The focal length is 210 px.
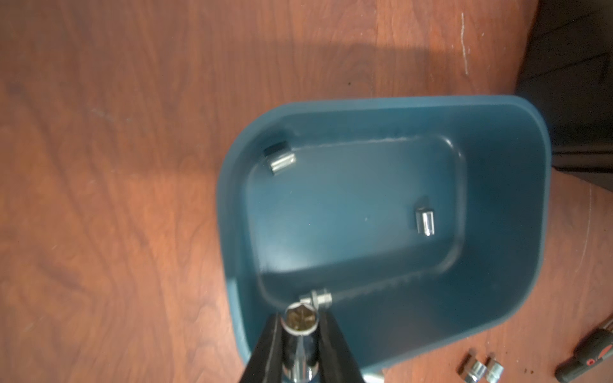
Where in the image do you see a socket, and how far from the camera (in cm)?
[298, 361], 7.3 cm

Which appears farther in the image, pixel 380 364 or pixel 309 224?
pixel 309 224

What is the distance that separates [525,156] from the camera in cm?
17.1

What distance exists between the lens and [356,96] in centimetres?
18.6

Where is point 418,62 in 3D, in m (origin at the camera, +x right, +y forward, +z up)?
(0.106, 0.197, 0.114)

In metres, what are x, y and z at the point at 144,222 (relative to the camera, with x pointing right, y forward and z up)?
(-0.118, 0.159, -0.020)

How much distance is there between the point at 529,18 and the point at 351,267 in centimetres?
30.1

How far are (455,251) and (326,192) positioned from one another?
0.520ft

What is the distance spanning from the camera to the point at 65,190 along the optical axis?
5.71 inches

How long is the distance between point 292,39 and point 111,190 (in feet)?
0.556

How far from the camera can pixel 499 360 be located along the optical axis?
0.283 metres

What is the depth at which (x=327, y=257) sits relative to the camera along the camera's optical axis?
196mm

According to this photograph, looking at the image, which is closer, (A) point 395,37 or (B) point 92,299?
(B) point 92,299

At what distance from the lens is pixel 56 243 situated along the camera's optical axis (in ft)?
0.484

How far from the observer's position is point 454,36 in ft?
0.665

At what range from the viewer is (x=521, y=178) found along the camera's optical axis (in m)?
0.178

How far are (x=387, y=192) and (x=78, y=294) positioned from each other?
0.258 metres

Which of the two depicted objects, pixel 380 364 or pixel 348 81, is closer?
pixel 380 364
